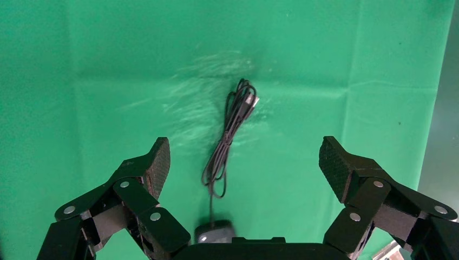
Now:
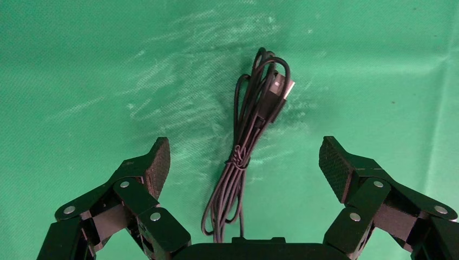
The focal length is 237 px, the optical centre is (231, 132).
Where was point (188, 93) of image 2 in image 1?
[199, 100]
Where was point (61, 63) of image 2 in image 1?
[129, 78]
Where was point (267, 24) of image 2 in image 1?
[246, 64]
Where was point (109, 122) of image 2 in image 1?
[152, 113]
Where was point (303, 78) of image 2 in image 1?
[266, 96]
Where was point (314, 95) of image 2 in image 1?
[271, 106]
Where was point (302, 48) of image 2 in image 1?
[265, 79]
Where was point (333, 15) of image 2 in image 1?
[284, 62]
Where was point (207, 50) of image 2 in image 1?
[212, 76]
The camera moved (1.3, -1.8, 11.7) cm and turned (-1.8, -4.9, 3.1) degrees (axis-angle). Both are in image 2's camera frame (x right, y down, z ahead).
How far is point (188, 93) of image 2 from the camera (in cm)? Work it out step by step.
In image 1: (199, 100)
Lens distortion: small
With the camera's turn undone = (199, 100) rotated by (1.8, 4.9, -3.1) degrees = (217, 94)
Parallax in x = 217 - 188 = 29 px
Pixels from centre = 217 - 231 = -14 px
Depth = (focal length × move right - pixels from centre × move ahead) / parallax = (237 × 1.3 - (-14) × 11.7) / 29 = (308.1 - (-163.8)) / 29 = 471.9 / 29 = 16.3 cm
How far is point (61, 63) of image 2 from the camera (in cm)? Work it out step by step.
In image 1: (129, 78)
Lens distortion: small
With the camera's turn undone = (129, 78) rotated by (1.8, 4.9, -3.1) degrees = (149, 77)
Parallax in x = 149 - 61 = 88 px
Pixels from centre = 149 - 231 = -82 px
Depth = (focal length × move right - pixels from centre × move ahead) / parallax = (237 × 1.3 - (-82) × 11.7) / 88 = (308.1 - (-959.4)) / 88 = 1267.5 / 88 = 14.4 cm
